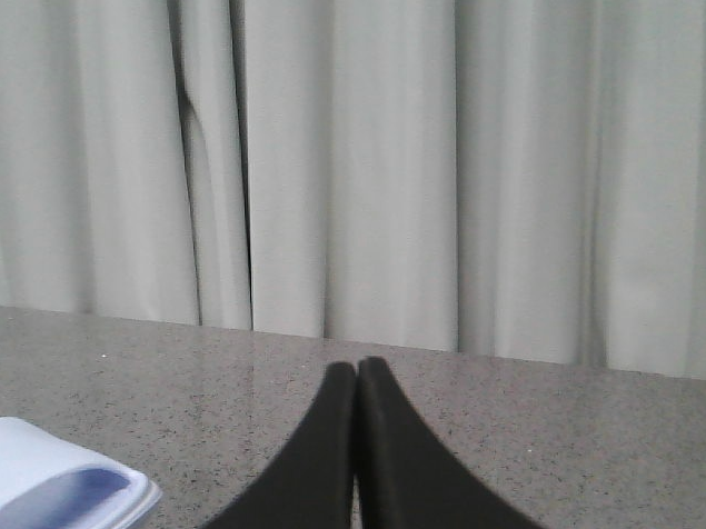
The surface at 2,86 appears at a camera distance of 70.6 cm.
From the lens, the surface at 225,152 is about 65.8 cm away.
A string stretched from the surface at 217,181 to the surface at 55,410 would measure 30.7 cm.
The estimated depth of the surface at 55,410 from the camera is 50.5 cm.
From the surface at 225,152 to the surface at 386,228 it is 21.5 cm.
